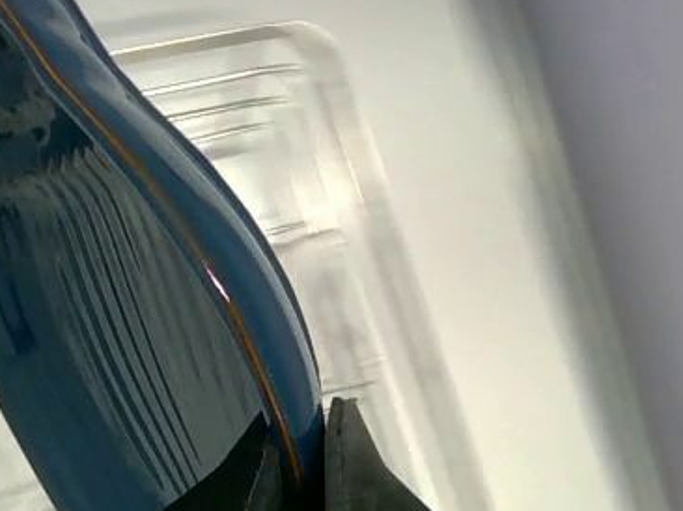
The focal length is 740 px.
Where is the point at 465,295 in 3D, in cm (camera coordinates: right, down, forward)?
(8.2, 2.7, 48.8)

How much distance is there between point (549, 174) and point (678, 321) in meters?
0.137

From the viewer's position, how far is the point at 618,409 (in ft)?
1.656

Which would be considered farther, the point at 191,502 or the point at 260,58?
the point at 260,58

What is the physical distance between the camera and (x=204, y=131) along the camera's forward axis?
1.533 ft

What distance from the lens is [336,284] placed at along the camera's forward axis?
1.526 feet

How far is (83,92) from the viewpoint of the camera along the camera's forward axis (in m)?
0.137

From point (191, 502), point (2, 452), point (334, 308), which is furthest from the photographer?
point (334, 308)

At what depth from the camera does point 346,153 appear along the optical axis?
489 mm

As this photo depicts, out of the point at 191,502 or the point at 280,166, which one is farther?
the point at 280,166

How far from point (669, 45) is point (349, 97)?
0.204 m

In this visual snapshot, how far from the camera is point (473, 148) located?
51.8 centimetres

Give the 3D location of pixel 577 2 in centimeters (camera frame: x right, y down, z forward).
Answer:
(16.9, -18.0, 54.5)

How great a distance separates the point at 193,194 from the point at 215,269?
1.5 centimetres

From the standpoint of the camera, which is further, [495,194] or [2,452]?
[495,194]

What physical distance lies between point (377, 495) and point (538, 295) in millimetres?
432

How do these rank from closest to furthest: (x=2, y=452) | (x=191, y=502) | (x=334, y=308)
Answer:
(x=191, y=502), (x=2, y=452), (x=334, y=308)

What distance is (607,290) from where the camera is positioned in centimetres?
53.8

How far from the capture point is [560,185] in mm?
540

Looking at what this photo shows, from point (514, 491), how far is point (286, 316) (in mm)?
385

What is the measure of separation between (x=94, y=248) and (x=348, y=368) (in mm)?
299

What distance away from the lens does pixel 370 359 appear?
18.05 inches

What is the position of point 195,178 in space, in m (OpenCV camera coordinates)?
(-0.026, -0.014, 0.132)
